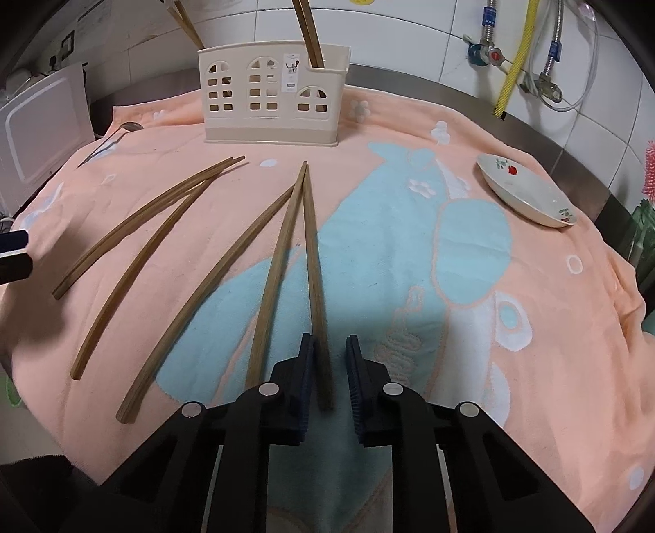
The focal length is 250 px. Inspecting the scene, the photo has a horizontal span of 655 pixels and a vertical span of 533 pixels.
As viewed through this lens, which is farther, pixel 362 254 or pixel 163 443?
pixel 362 254

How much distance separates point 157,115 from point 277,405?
591 mm

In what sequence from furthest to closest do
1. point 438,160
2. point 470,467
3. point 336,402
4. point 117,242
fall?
point 438,160 > point 117,242 > point 336,402 > point 470,467

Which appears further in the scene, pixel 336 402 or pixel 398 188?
pixel 398 188

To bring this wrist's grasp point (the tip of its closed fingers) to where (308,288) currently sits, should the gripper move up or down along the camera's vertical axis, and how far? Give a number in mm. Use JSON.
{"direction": "up", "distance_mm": 31}

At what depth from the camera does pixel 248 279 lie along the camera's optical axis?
0.153m

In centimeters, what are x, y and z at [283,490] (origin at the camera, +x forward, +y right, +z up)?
(8.1, -1.9, -9.3)

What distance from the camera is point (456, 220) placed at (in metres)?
0.222

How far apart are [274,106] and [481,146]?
0.344m

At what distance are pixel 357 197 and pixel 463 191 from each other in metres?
0.156

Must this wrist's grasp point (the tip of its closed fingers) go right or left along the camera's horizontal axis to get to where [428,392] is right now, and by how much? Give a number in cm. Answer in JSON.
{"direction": "right", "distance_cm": 5.3}

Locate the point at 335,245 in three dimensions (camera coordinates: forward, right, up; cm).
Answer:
(17.9, 0.6, 2.4)

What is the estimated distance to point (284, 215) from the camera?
197 millimetres

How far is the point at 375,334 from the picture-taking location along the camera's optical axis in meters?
0.138

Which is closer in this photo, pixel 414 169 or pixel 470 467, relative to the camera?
pixel 470 467

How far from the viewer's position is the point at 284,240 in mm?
173

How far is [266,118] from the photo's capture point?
267mm

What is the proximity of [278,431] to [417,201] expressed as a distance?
0.237 m

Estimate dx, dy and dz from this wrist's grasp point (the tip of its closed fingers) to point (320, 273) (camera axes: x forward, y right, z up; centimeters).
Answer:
(3.2, -0.5, 4.0)

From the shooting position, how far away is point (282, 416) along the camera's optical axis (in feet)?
0.222

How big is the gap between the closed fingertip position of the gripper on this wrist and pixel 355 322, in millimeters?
23

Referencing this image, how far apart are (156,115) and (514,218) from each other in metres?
0.667

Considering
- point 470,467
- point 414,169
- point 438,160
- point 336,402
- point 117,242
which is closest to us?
point 470,467

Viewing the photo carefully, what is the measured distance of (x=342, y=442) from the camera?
0.323ft

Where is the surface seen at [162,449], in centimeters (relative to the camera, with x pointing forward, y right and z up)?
(4.7, -4.6, -4.7)

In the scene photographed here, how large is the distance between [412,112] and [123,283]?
448mm

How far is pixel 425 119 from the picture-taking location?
1.115ft
